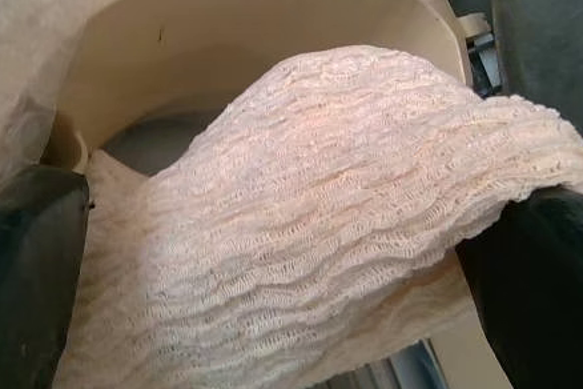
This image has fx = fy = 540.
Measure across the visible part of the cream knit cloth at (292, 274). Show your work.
Actual span ≈ 5.3 cm
Edges: (211, 124), (344, 370)
Span in pixels = √((344 - 211)² + (370 - 124)²) = 280 px
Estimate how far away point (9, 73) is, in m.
0.089
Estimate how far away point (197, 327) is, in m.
0.088
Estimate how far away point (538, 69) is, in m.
0.239
